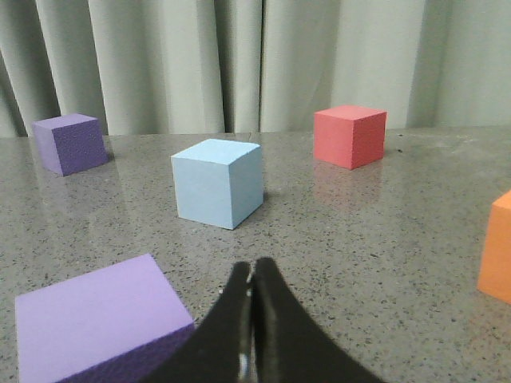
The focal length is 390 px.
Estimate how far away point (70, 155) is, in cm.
48.5
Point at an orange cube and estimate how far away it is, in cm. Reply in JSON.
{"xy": [493, 282], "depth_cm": 24.6}
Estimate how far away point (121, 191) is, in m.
0.435
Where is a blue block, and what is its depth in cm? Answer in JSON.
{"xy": [217, 171], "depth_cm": 32.9}
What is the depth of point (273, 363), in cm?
6.7
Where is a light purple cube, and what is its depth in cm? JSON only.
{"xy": [105, 325], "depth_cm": 15.6}
